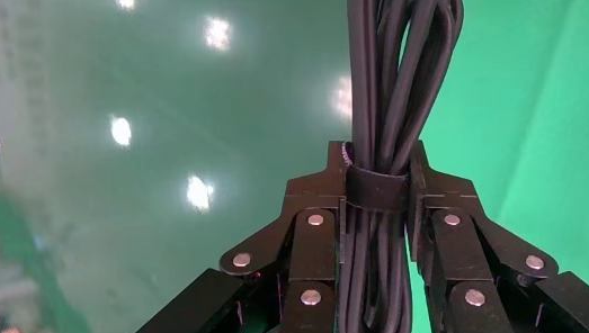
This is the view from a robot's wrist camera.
1. I'd like the distance from the camera to the spot at pixel (493, 50). Answer in centimetres. Number only.
28.6
2. Checking: how far is the spot at pixel (312, 246) from my camera right now? Answer in centimetres. Number only.
11.2
3. Report the point-to-point distance between the spot at pixel (455, 244) and the spot at pixel (493, 50). Answer in centimetres. Number only.
21.5
4. What's the straight distance from the spot at pixel (211, 150) over to the spot at pixel (561, 216)? Answer in centimetres. Number only.
33.4
5. Find the depth of the spot at pixel (561, 216). Answer in centimetres. Number only.
28.0
6. Distance of the spot at pixel (211, 150) from camera < 100 cm? Answer yes or no.
Yes.
